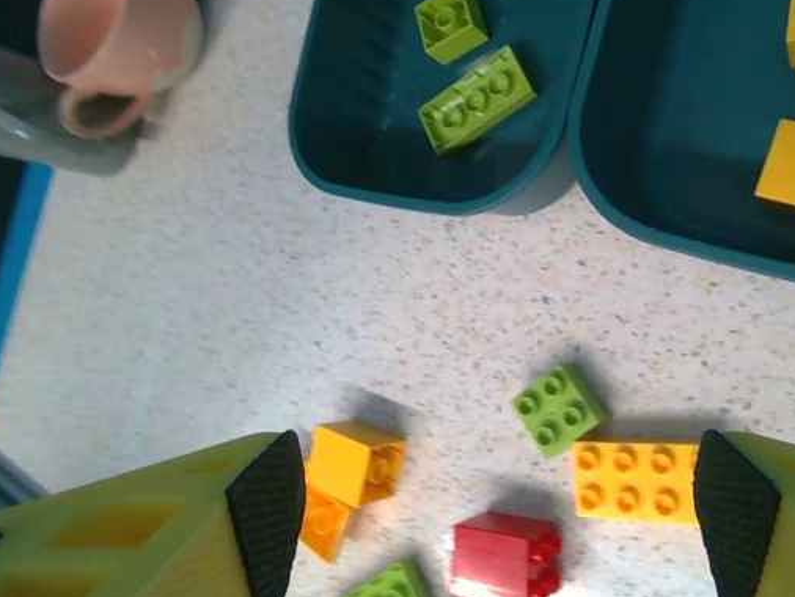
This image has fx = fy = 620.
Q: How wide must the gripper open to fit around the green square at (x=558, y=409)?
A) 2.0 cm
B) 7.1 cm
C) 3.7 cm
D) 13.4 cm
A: C) 3.7 cm
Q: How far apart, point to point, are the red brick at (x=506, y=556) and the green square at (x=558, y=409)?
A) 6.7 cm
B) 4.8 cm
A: A) 6.7 cm
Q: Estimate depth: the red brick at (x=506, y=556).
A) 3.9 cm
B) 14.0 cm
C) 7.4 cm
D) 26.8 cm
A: D) 26.8 cm
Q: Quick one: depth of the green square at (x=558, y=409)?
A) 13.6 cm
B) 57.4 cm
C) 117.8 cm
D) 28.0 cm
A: D) 28.0 cm
